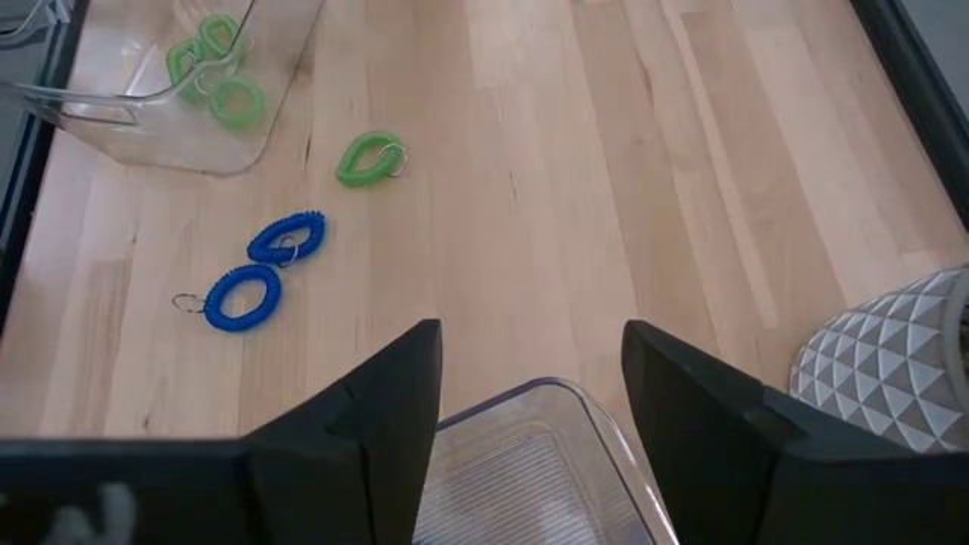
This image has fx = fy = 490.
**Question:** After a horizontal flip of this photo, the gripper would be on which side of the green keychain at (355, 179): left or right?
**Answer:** Left.

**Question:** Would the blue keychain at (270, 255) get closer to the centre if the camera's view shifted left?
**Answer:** Yes.

